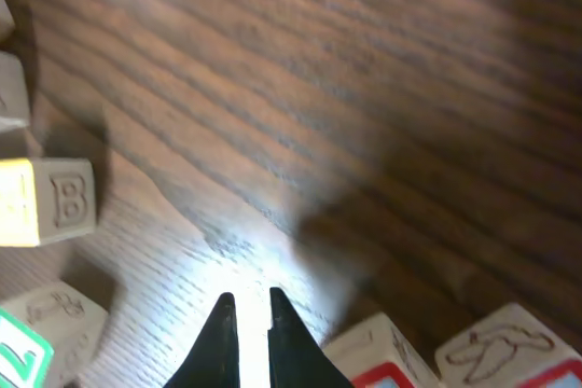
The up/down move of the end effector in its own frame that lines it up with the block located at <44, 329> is 27mm down.
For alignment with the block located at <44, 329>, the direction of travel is left.
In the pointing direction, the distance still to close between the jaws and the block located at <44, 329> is 23mm.
